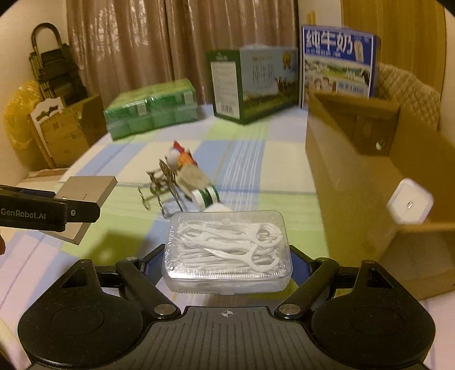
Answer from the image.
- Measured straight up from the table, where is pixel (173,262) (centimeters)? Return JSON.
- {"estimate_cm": 11.1}
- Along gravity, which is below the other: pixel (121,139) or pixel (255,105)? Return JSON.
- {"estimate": "pixel (121,139)"}
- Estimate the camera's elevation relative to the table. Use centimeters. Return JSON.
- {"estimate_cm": 21.3}
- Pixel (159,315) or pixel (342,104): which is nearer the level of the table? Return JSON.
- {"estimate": "pixel (342,104)"}
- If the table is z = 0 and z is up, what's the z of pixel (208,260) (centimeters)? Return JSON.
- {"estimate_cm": 11.0}
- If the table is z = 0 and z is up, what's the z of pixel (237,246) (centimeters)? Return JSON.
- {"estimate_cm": 11.0}
